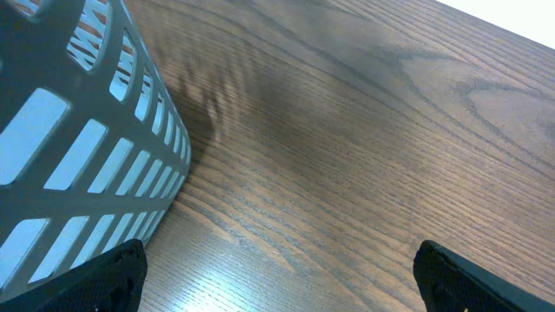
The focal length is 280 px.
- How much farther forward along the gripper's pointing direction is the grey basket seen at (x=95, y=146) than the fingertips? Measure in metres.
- 0.019 m.
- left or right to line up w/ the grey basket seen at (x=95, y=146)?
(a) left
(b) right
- (a) left
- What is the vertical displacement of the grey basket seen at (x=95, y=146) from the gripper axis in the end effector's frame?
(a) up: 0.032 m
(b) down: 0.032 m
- (a) up: 0.032 m
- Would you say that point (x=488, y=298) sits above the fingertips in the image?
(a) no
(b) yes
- (a) no
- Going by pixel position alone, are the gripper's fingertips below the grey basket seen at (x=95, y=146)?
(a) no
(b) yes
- (b) yes
